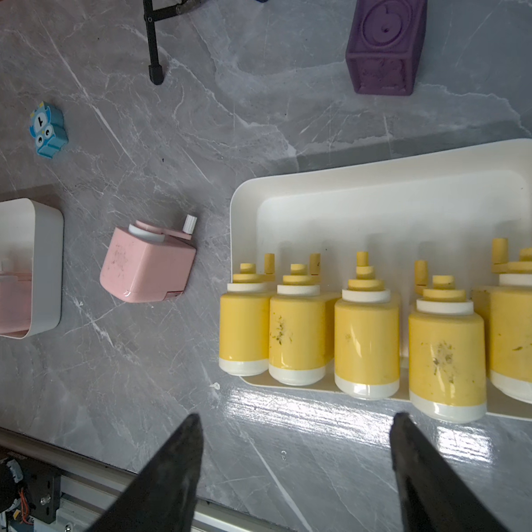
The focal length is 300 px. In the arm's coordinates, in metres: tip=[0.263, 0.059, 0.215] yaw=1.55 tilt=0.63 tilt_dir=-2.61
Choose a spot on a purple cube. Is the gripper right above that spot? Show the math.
Purple cube: pixel (387, 28)
Spot straight below the gripper: (359, 351)
Offset right in the picture ~ 0.018 m
Offset up in the picture ~ 0.233 m
Picture right, in the arm's axes = (cos(yaw), sin(yaw)) = (cos(1.55), sin(1.55)) = (0.021, 1.000)
Picture up, in the arm's axes = (-sin(yaw), cos(yaw)) = (-1.000, 0.021)
Move = offset right * picture right + offset up * picture up = 0.018 * (0.021, 1.000) + 0.233 * (-1.000, 0.021) = (-0.233, 0.023) m
New position = tip + move = (0.263, 0.059) + (-0.233, 0.023) = (0.030, 0.082) m
Length of the move = sqrt((-0.233)**2 + 0.023**2) = 0.234 m
Lined up (within 0.02 m)? 0.234 >= 0.02, so no
